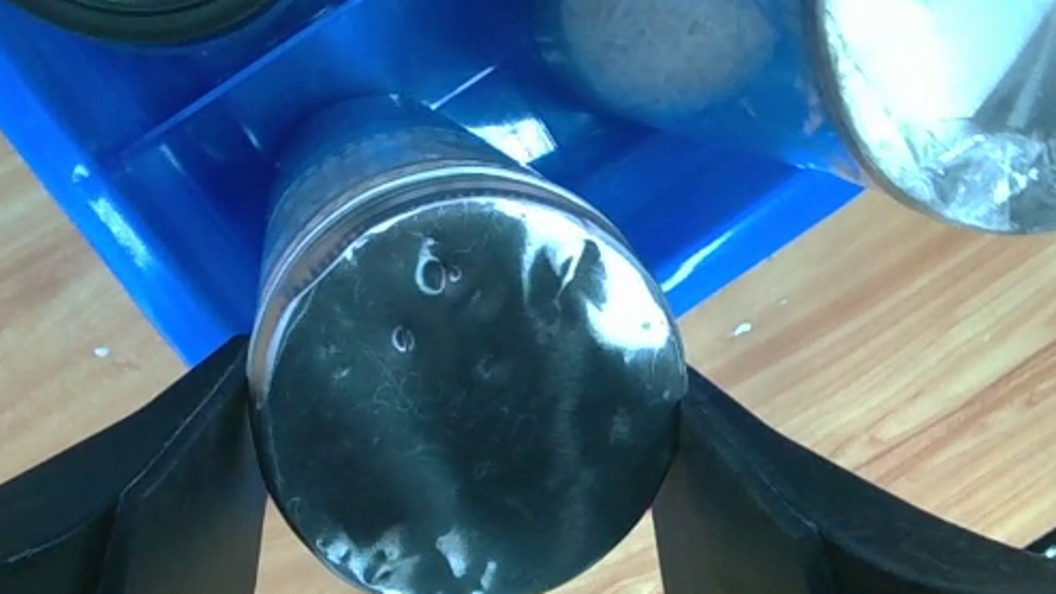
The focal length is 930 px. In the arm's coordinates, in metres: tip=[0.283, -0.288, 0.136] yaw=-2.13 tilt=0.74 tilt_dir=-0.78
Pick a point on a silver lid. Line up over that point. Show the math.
Silver lid: at (467, 385)
Going straight down, the gripper lands at: (462, 370)
Offset right in the image ≈ -0.005 m
Offset up in the image ≈ 0.008 m
Image right, in the arm's axes = (cos(yaw), sin(yaw)) = (cos(-2.13), sin(-2.13)) = (-0.531, -0.848)
Image up, in the arm's axes = (-sin(yaw), cos(yaw)) = (0.848, -0.531)
Move = offset right · image right + offset up · image up = -0.005 · (-0.531, -0.848) + 0.008 · (0.848, -0.531) = (0.009, 0.000) m
New position = tip + move = (0.283, -0.288) + (0.009, 0.000) = (0.292, -0.288) m
Distance to move = √(0.009² + 0.000²) = 0.009 m
Lined up already (within 0.02 m)? 0.009 < 0.02, so yes
